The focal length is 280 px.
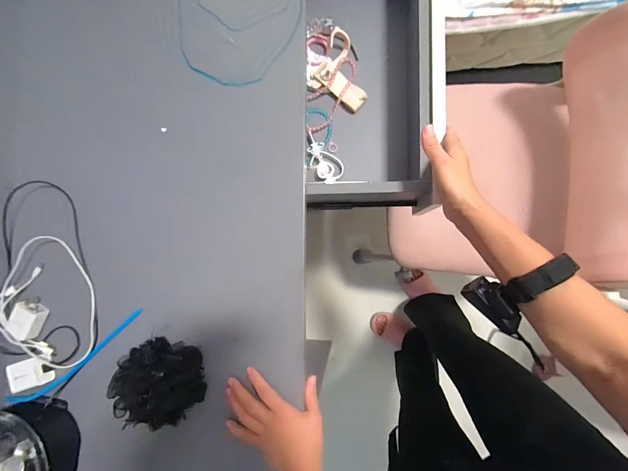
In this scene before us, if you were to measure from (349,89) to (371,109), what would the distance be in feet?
0.183

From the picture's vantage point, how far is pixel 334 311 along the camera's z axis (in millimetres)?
1185

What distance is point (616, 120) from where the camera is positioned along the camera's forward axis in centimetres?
50.1

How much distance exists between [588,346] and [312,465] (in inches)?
13.35

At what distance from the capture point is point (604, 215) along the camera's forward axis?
0.510m

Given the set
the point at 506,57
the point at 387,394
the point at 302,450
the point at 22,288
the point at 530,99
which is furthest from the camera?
the point at 387,394

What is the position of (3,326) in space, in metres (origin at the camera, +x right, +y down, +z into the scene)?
(-0.506, 0.148, 0.453)

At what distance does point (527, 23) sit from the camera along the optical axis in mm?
667

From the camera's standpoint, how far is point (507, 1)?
24.97 inches

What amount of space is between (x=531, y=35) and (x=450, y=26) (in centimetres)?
23.1

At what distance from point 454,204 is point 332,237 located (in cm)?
83.6

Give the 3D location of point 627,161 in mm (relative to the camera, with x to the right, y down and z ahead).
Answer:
(553, -130, 489)

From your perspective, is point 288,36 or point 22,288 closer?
point 288,36

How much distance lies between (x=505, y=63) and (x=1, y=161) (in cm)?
125.1

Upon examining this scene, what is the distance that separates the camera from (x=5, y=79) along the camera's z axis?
0.516 meters

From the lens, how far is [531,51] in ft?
2.490

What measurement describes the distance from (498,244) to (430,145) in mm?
144

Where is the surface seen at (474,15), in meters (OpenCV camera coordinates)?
(0.380, -0.522, 0.658)

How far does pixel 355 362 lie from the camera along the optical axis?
1.153 metres

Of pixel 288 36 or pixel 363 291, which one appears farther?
pixel 363 291

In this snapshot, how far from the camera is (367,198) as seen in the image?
54.3 centimetres

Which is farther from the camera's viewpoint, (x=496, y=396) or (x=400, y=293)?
(x=400, y=293)

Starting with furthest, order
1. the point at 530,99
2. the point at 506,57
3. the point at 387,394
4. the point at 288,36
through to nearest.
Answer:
1. the point at 387,394
2. the point at 506,57
3. the point at 530,99
4. the point at 288,36
